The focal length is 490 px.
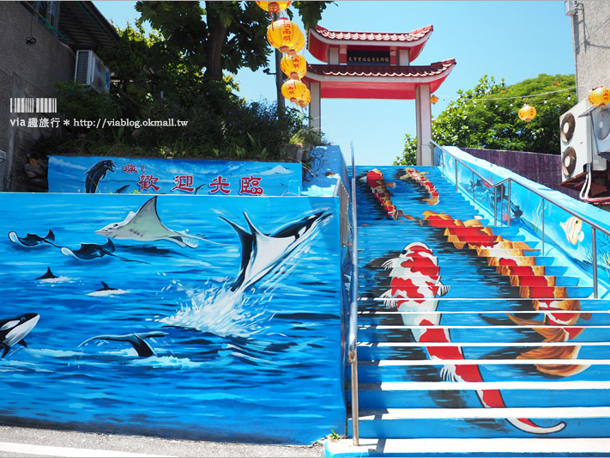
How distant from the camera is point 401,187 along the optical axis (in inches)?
436

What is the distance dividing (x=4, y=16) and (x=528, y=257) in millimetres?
8590

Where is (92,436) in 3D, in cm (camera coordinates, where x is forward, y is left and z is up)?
(458, 197, -192)

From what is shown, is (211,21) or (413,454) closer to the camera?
(413,454)

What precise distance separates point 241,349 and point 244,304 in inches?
16.4

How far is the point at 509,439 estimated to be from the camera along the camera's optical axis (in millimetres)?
4160

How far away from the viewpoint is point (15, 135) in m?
8.18

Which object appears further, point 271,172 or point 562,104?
point 562,104

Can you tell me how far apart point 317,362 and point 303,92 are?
23.4 feet

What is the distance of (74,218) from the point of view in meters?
4.90

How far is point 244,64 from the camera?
12.2 meters

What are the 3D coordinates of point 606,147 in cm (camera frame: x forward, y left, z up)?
(1108, -689, 186)

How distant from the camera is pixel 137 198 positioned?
4864 millimetres

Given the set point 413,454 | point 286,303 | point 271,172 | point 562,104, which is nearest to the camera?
point 413,454

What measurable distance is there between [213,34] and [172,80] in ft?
5.10

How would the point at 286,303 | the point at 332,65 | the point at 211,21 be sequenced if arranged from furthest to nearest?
the point at 332,65, the point at 211,21, the point at 286,303

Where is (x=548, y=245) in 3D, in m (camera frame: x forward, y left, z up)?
(7.03, -3.53, -0.24)

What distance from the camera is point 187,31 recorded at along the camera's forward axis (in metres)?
11.5

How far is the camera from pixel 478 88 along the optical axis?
78.9 ft

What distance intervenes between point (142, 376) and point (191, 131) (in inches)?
237

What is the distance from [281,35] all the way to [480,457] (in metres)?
6.60

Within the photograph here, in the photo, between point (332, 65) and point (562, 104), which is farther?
point (562, 104)

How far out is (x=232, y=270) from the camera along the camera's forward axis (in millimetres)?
4752
